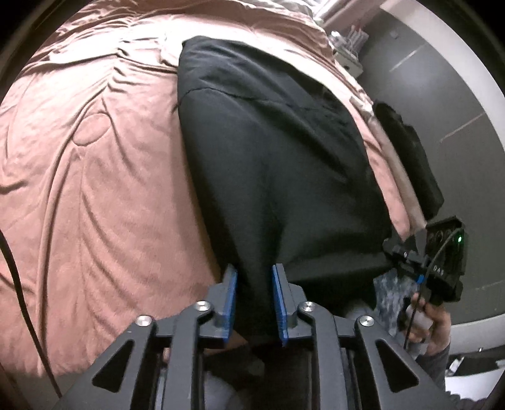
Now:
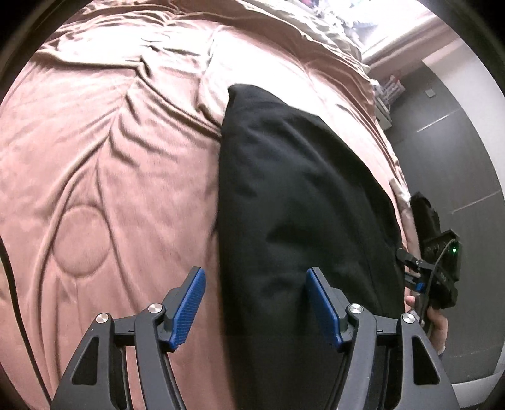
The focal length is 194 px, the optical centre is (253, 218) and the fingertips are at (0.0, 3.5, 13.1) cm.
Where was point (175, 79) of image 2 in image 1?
[144, 52]
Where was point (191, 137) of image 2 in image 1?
[159, 75]
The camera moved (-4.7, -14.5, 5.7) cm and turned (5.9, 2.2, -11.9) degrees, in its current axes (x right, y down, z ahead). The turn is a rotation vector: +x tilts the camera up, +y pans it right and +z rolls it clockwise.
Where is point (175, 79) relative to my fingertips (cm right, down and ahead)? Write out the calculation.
In image 1: (144, 52)
Lens distortion: too large to triangulate
Depth by eye ≈ 18.4 cm
Right of the camera ≈ -9.9 cm
Down from the camera ≈ -17.7 cm
Offset = (right, down, depth) − fingertips = (-9.9, -17.7, 18.4) − (0.0, 3.5, 13.1) = (-9.9, -21.2, 5.3) cm
Is that point where the fingertips would close? no
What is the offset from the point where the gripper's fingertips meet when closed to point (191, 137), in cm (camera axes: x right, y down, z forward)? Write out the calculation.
In image 1: (159, 75)
Lens distortion: too large to triangulate
Depth by eye ≈ 17.2 cm
Right of the camera ≈ -6.2 cm
Down from the camera ≈ -8.0 cm
Offset = (right, down, depth) − fingertips = (-6.2, -8.0, 17.2) − (0.0, 3.5, 13.1) = (-6.2, -11.5, 4.1) cm
Is that point where the fingertips would close? no
